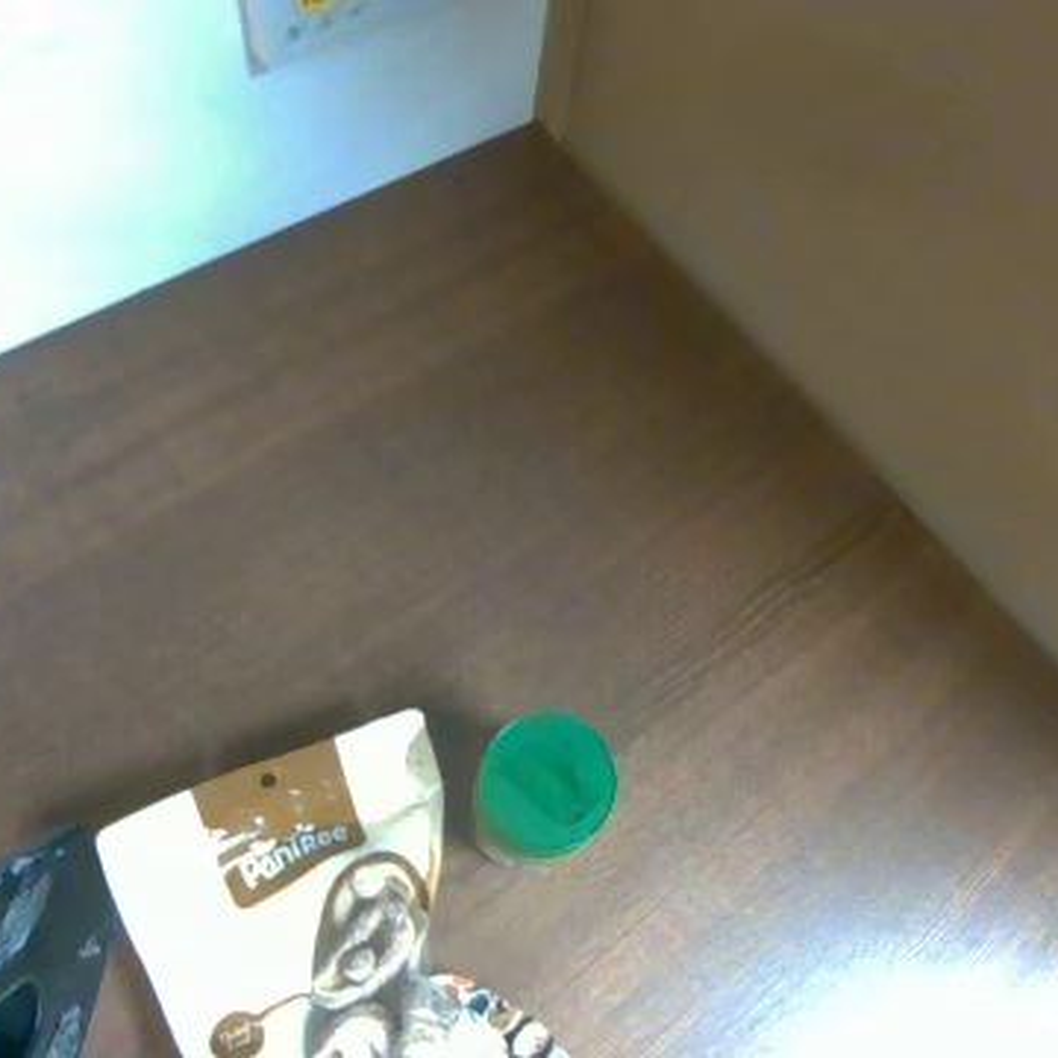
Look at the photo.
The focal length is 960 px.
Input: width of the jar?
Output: 65 mm
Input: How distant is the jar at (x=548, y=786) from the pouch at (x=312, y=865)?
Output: 124 mm
